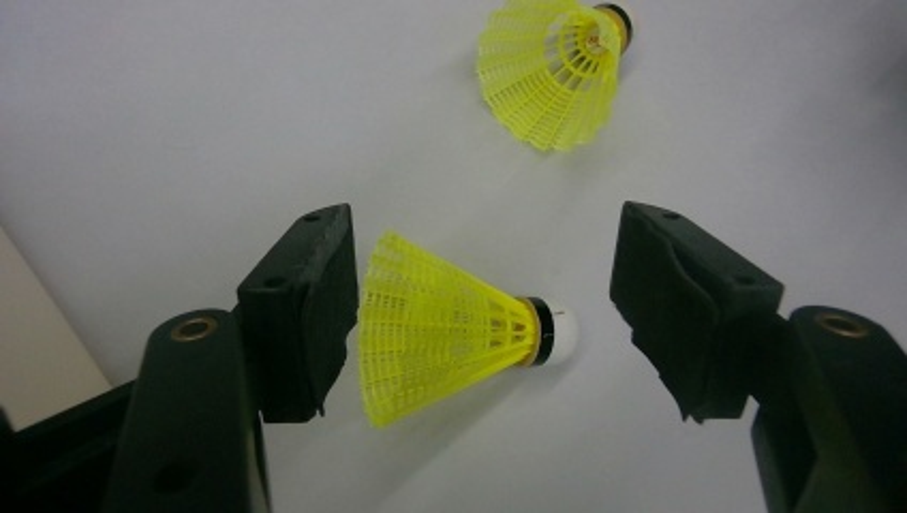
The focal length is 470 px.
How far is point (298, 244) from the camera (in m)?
0.089
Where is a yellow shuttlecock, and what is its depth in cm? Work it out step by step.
Location: (552, 41)
Opposite edges: (477, 66), (617, 80)
Size in pixels = √((617 - 477)² + (80 - 66)²) = 141 px
Physical size ≈ 6.1 cm
Distance from the camera = focal length × physical size / size in pixels = 470 × 6.1 / 141 = 20.3 cm
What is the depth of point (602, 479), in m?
0.181
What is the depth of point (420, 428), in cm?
17.8
